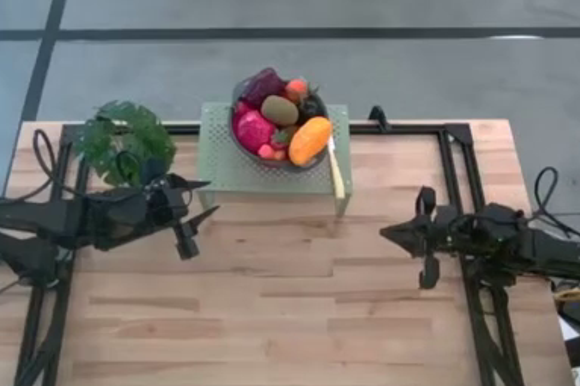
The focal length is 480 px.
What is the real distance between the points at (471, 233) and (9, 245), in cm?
82.6
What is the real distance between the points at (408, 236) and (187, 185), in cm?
41.0
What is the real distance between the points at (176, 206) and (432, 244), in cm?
46.3
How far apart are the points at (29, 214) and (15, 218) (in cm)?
2.0
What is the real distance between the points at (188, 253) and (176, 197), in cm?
10.4
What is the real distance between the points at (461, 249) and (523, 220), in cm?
11.6
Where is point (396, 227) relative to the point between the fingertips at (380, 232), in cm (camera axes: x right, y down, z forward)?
2.6, -0.9, -0.8
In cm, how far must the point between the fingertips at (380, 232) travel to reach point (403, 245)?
4.9
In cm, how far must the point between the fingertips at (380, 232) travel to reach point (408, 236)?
5.0
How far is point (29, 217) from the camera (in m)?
0.730
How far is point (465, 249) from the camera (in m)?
0.863
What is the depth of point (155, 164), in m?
0.812
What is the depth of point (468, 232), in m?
0.862
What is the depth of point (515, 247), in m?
0.830
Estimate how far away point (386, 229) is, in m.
0.897
